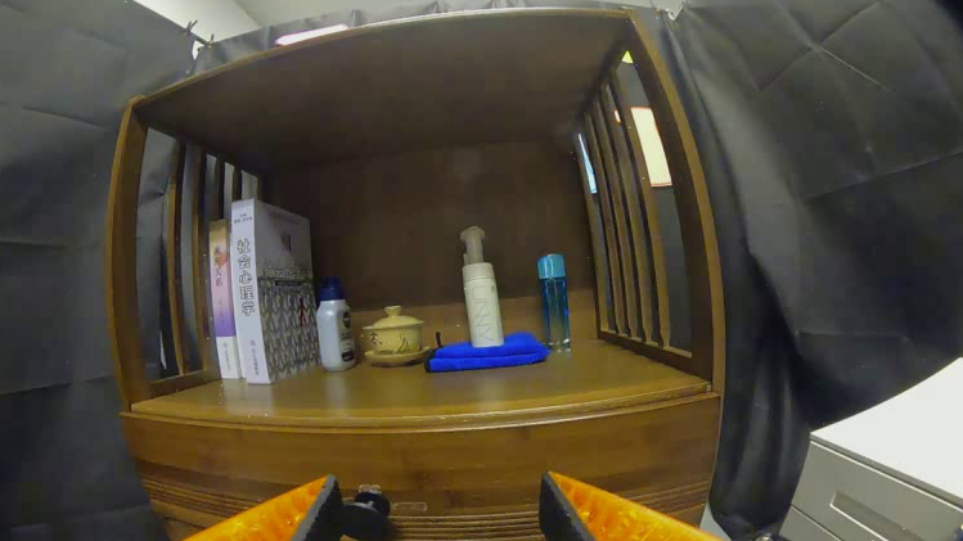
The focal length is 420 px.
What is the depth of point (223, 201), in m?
0.52
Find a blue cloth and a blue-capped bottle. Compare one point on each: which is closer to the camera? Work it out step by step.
Blue cloth: pixel (522, 348), depth ~ 45.4 cm
Blue-capped bottle: pixel (552, 265), depth ~ 51.3 cm
Depths: 45.4 < 51.3
Closer: blue cloth
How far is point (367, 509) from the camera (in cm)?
24.7
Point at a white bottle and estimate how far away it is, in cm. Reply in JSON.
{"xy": [477, 271], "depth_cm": 54.3}
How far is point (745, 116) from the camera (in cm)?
83.7
